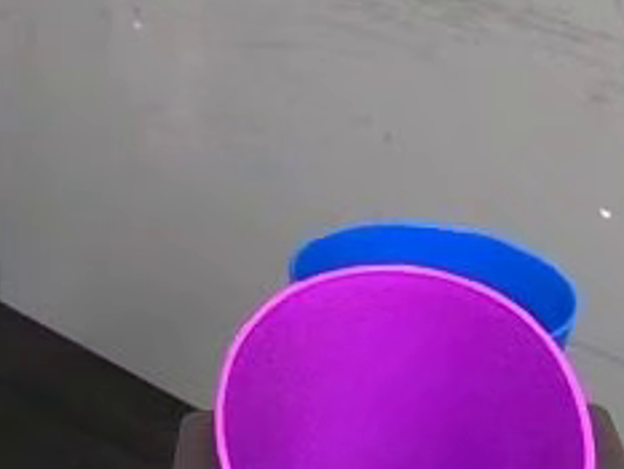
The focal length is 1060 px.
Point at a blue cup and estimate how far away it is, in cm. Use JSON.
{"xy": [526, 266], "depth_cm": 25.0}
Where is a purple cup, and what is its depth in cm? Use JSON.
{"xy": [400, 467], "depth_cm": 17.6}
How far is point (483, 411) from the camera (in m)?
0.166
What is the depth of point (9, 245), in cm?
103.3
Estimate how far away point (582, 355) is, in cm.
66.4
